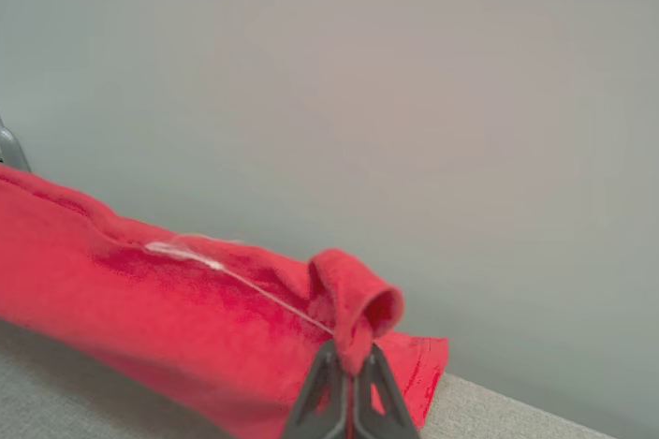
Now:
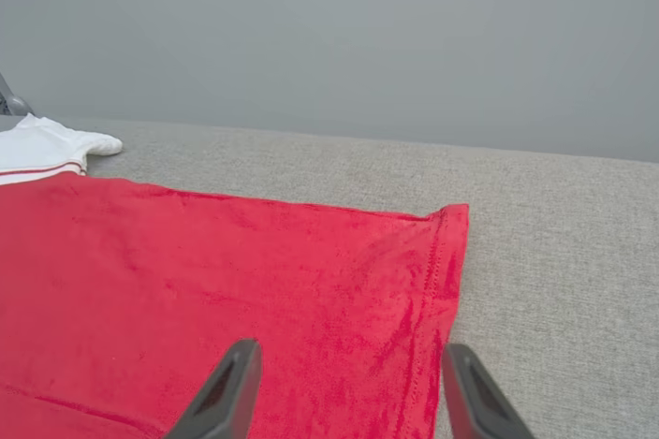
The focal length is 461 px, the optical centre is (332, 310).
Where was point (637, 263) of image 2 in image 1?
out of view
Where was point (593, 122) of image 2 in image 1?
[653, 359]
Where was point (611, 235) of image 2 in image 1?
out of view
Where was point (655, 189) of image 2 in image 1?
out of view
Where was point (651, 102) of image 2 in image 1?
out of view
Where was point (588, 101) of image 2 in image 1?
[652, 338]
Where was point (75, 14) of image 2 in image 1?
[78, 71]
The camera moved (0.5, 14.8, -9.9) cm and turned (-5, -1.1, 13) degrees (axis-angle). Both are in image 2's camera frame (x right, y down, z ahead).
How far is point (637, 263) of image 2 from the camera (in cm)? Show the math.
In image 1: out of view, so can't triangulate
Estimated depth ≈ 25.3 cm
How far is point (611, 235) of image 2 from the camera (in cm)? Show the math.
In image 1: out of view, so can't triangulate
Estimated depth ≈ 26.9 cm
